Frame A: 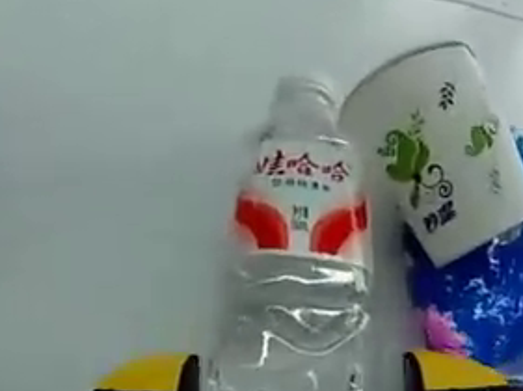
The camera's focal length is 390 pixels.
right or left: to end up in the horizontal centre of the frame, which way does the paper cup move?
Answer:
left
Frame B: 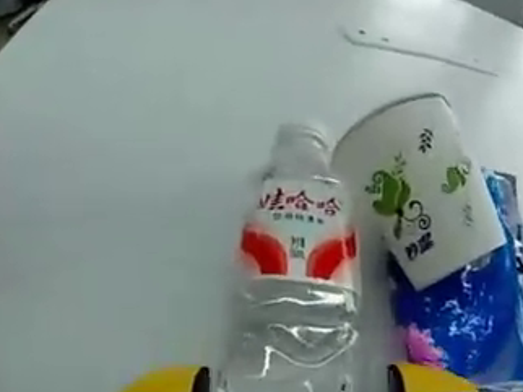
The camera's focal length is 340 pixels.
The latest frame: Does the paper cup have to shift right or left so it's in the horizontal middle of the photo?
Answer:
left
